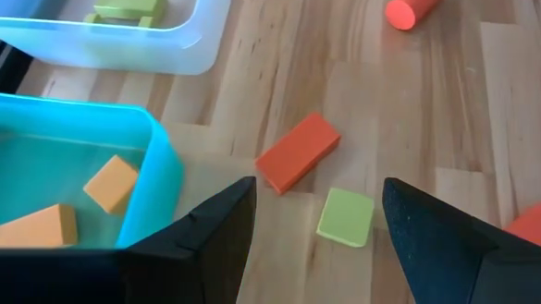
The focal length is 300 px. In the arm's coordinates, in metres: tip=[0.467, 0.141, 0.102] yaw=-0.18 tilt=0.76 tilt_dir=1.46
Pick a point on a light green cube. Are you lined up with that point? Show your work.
Light green cube: at (348, 211)
Where the gripper would land if it went straight down: (324, 224)
Offset right in the image ≈ 0.016 m
Offset up in the image ≈ 0.008 m
Image right, in the arm's axes = (cos(yaw), sin(yaw)) = (cos(-0.18), sin(-0.18)) = (0.984, -0.179)
Image up, in the arm's axes = (-sin(yaw), cos(yaw)) = (0.179, 0.984)
Move = offset right × image right + offset up × image up = 0.016 × (0.984, -0.179) + 0.008 × (0.179, 0.984) = (0.017, 0.005) m
Target = tip + move = (0.467, 0.141) + (0.017, 0.005) = (0.484, 0.146) m
Length of the move = √(0.017² + 0.005²) = 0.018 m
Lined up (within 0.02 m)? 0.018 < 0.02, so yes
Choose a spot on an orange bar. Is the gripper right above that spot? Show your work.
Orange bar: at (309, 142)
Where the gripper would land if it went straight down: (324, 224)
Offset right in the image ≈ -0.009 m
Offset up in the image ≈ 0.060 m
Image right, in the arm's axes = (cos(yaw), sin(yaw)) = (cos(-0.18), sin(-0.18)) = (0.984, -0.179)
Image up, in the arm's axes = (-sin(yaw), cos(yaw)) = (0.179, 0.984)
Move = offset right × image right + offset up × image up = -0.009 × (0.984, -0.179) + 0.060 × (0.179, 0.984) = (0.002, 0.061) m
Target = tip + move = (0.467, 0.141) + (0.002, 0.061) = (0.469, 0.202) m
Length of the move = √(0.002² + 0.061²) = 0.061 m
Lined up (within 0.02 m)? 0.061 ≥ 0.02, so no
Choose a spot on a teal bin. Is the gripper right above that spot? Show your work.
Teal bin: at (62, 136)
Where the gripper would land if it went straight down: (324, 224)
Offset right in the image ≈ -0.211 m
Offset up in the image ≈ 0.074 m
Image right, in the arm's axes = (cos(yaw), sin(yaw)) = (cos(-0.18), sin(-0.18)) = (0.984, -0.179)
Image up, in the arm's axes = (-sin(yaw), cos(yaw)) = (0.179, 0.984)
Move = offset right × image right + offset up × image up = -0.211 × (0.984, -0.179) + 0.074 × (0.179, 0.984) = (-0.194, 0.111) m
Target = tip + move = (0.467, 0.141) + (-0.194, 0.111) = (0.273, 0.252) m
Length of the move = √((-0.194)² + 0.111²) = 0.224 m
Lined up (within 0.02 m)? 0.224 ≥ 0.02, so no
